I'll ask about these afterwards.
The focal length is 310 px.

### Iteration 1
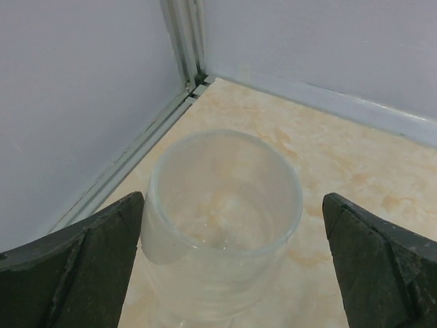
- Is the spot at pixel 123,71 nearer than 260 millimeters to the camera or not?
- Nope
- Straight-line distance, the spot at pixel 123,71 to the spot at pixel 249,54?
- Straight line: 168 millimeters.
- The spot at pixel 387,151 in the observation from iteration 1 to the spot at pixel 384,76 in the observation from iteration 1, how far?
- Around 86 millimeters.
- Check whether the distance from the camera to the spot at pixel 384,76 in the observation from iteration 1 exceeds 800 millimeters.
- Nope

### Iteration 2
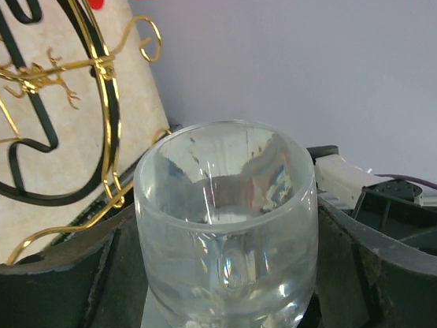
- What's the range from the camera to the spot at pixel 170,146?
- About 138 millimeters.
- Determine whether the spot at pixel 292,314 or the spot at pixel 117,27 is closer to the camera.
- That's the spot at pixel 292,314.
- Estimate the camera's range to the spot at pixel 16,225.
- The spot at pixel 16,225 sits about 466 millimeters away.
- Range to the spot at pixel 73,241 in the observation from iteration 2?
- Roughly 90 millimeters from the viewpoint.
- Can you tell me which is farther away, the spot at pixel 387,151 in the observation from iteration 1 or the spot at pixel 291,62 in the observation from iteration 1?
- Probably the spot at pixel 291,62 in the observation from iteration 1.
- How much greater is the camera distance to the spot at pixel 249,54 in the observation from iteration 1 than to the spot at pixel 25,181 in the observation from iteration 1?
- My estimate is 98 millimeters.
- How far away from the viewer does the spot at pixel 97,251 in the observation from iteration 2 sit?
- Around 84 millimeters.
